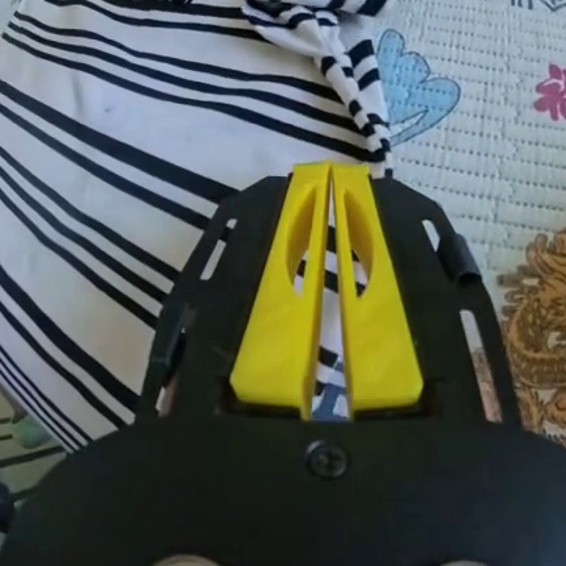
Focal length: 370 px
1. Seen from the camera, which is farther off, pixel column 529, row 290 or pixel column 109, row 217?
pixel column 109, row 217
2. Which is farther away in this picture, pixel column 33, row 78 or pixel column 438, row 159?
pixel column 33, row 78
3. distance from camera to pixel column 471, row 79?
roughly 21.0 centimetres
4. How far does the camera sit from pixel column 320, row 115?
roughly 23.4 centimetres
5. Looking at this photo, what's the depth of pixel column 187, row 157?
roughly 26.0 centimetres
